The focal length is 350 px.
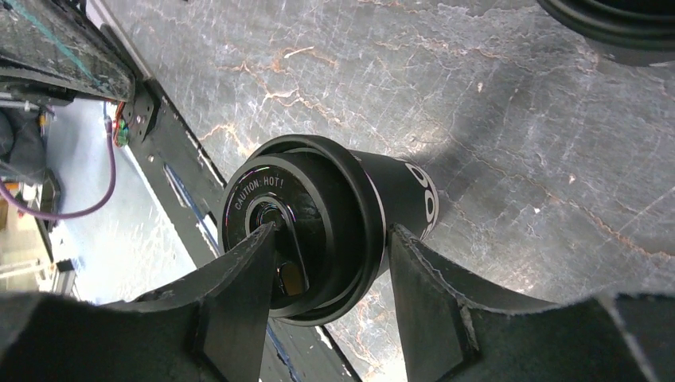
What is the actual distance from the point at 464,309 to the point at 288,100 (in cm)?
27.1

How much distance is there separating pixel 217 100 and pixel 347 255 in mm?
295

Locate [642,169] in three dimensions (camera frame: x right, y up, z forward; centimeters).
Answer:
(14.9, 1.1, 16.6)

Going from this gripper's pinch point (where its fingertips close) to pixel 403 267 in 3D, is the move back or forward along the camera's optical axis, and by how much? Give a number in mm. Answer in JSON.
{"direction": "back", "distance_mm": 36}

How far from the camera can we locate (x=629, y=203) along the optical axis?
17.0 cm

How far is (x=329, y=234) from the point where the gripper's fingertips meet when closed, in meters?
0.020

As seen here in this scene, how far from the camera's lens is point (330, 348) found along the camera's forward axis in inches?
11.85

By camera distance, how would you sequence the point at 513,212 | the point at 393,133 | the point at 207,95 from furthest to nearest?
the point at 207,95
the point at 393,133
the point at 513,212

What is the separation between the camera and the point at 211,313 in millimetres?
70

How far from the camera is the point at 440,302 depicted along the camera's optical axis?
0.246 ft

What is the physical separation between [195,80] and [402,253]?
0.360 metres

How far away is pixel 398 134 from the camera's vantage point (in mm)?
243

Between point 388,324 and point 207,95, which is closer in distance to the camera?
point 388,324

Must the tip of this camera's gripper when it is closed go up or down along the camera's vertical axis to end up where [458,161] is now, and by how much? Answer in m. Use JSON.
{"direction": "up", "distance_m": 0.036}

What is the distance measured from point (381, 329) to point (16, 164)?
0.846 metres

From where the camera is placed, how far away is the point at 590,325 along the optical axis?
0.119 feet

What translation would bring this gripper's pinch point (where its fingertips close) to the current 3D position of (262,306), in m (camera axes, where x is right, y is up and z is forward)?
(-0.023, -0.022, -0.034)

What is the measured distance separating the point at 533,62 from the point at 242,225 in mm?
179

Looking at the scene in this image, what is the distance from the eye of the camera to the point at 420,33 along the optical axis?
227 mm

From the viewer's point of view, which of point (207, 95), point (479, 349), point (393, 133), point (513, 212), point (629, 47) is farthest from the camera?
point (207, 95)

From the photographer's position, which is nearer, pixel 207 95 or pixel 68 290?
pixel 207 95

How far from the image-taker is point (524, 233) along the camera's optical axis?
0.200 m

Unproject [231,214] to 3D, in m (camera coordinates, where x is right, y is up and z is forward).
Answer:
(-0.050, -0.011, 0.163)

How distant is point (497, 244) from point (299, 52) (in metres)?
0.215

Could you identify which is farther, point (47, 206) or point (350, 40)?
point (47, 206)

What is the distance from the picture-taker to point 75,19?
98 mm

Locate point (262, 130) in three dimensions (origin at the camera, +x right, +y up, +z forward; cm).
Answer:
(-7.0, 5.9, 32.9)
